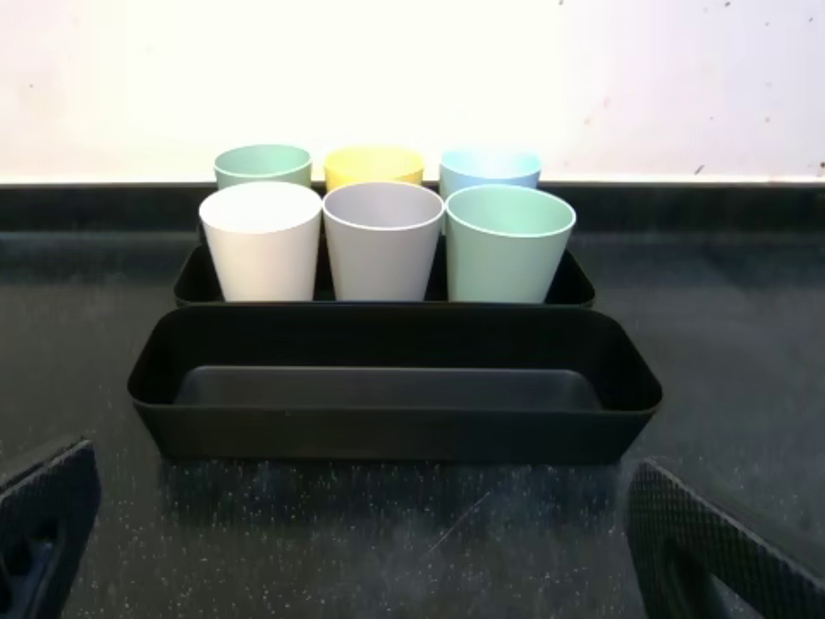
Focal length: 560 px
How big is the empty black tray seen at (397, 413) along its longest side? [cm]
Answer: Approximately 26.5 cm
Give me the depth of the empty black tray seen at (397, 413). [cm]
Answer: Approximately 25.8 cm
